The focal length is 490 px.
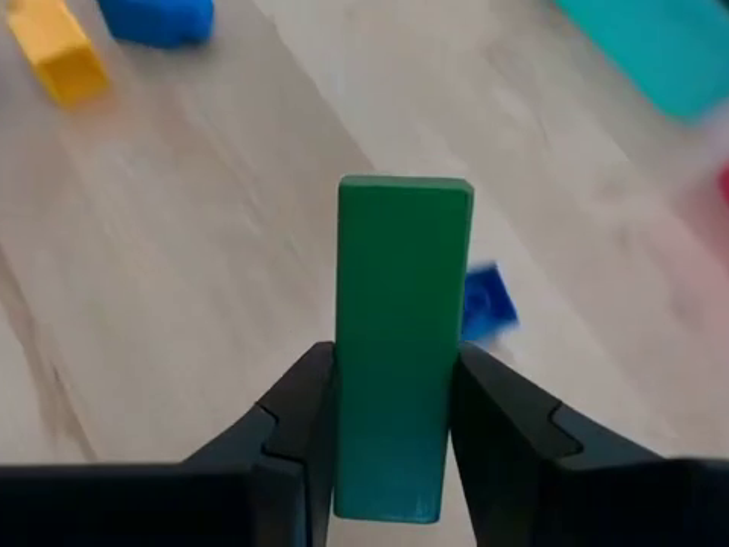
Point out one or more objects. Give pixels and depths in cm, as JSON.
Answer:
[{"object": "long green block", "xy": [406, 289], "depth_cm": 9.0}]

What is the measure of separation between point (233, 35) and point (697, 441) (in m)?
0.335

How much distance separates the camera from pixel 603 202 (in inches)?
11.38

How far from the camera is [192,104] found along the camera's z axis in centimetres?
27.6

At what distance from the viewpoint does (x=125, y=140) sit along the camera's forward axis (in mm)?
262

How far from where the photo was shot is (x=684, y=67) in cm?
29.2

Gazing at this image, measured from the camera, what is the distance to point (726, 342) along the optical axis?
267mm

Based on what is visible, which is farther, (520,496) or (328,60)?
(328,60)

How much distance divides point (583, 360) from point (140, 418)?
0.700ft

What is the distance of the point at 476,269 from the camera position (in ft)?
0.780

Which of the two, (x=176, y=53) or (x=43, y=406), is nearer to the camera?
(x=43, y=406)

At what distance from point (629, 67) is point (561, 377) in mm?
210

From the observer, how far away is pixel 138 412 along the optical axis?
21.4 centimetres

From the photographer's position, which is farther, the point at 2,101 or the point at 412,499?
the point at 2,101

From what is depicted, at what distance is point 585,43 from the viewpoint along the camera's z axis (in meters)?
0.334

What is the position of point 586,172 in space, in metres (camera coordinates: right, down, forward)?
(0.131, -0.059, 0.296)

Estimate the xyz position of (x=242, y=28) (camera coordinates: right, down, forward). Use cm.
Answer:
(-7.5, -15.0, 30.0)

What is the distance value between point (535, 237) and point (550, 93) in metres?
0.104
